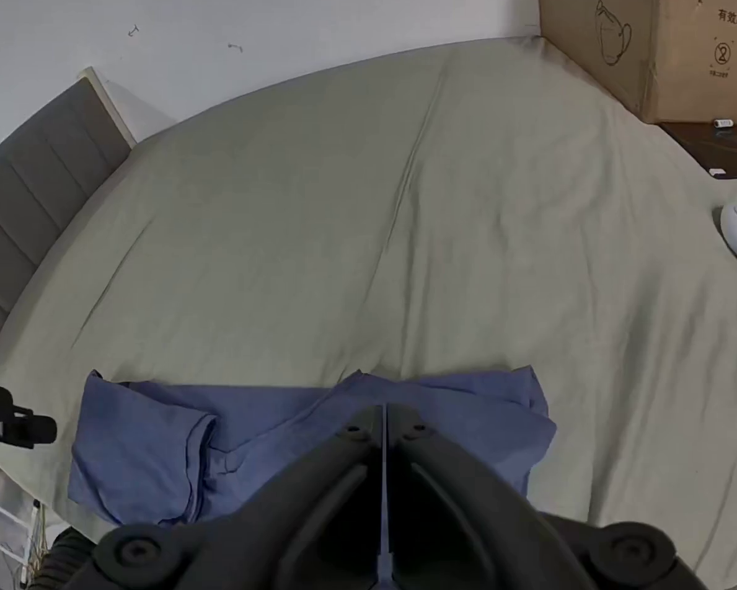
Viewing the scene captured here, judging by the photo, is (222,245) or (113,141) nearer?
(222,245)

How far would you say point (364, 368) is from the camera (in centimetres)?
29.7

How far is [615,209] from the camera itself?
323mm

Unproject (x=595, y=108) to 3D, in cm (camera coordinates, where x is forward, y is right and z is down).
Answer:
(45.2, 38.3, -30.7)

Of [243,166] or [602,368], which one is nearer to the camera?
[602,368]

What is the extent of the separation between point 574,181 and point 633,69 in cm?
30.3

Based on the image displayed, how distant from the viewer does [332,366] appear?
1.006 feet

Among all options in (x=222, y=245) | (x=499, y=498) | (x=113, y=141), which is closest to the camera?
(x=499, y=498)

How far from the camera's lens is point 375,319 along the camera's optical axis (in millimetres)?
324

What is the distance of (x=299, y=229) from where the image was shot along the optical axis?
1.428 ft

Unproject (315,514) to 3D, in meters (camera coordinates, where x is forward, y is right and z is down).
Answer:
(0.063, -0.011, 0.045)

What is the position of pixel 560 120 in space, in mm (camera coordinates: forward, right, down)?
(449, 300, -269)

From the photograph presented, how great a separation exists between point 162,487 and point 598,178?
0.574m

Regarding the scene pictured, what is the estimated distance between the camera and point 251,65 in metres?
0.908

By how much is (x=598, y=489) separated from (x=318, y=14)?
3.765 ft

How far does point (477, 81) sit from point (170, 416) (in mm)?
742

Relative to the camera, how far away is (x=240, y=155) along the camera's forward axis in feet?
2.120

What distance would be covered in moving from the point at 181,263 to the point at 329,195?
23.9 centimetres

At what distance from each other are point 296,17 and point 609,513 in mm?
1189

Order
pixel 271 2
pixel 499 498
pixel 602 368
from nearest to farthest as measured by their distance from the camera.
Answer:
pixel 499 498
pixel 602 368
pixel 271 2

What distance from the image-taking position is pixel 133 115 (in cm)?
103.0

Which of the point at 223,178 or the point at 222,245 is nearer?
the point at 222,245

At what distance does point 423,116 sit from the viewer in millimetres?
545
